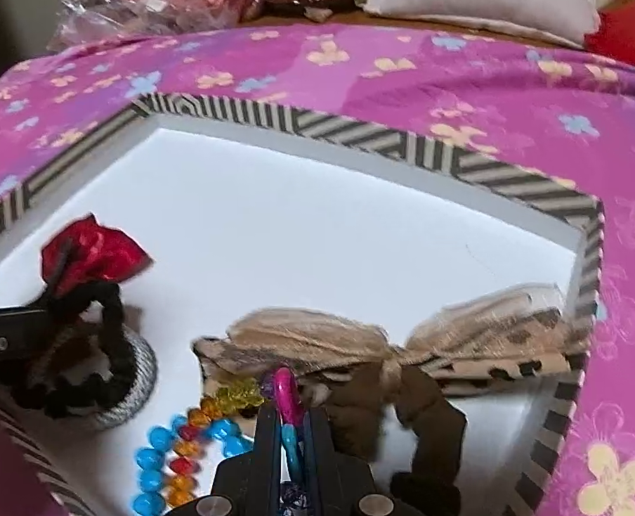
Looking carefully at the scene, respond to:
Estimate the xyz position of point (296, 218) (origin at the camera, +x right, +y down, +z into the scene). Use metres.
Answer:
(-0.011, -0.022, 0.237)

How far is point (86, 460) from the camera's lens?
0.147 metres

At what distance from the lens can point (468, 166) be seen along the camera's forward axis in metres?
0.213

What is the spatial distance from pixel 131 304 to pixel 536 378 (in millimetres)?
192

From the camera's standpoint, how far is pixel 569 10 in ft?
1.778

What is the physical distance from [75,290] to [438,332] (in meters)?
0.157

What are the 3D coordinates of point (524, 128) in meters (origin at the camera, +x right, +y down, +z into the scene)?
(0.161, -0.104, 0.300)

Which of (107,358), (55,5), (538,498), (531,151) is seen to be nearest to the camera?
(538,498)

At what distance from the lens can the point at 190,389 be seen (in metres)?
0.169

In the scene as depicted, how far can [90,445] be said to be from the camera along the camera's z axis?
0.499 ft

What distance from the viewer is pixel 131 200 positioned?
0.892 ft

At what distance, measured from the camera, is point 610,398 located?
147 millimetres

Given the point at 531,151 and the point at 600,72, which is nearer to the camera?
the point at 531,151

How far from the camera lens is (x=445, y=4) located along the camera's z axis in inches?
24.18

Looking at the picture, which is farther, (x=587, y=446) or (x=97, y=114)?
(x=97, y=114)

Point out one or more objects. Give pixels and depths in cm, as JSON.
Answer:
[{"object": "brown scrunchie", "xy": [426, 410], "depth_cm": 13.0}, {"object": "beige leopard-print ribbon bow", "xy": [454, 347], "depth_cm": 13.3}]

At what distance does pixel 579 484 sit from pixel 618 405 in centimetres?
4.2

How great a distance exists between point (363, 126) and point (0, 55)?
1761 millimetres
